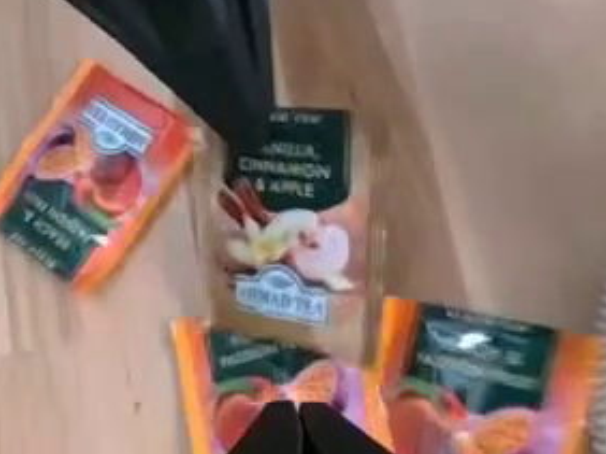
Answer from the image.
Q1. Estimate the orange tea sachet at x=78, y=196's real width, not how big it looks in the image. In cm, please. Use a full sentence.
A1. To fit around the orange tea sachet at x=78, y=196, the fingers should spread 7.5 cm.

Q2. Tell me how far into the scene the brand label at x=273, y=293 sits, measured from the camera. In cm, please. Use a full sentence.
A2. The distance between the lens and the brand label at x=273, y=293 is 24.0 cm.

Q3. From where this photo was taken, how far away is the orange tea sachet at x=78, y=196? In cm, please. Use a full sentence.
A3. The range from the camera to the orange tea sachet at x=78, y=196 is 26.6 cm.

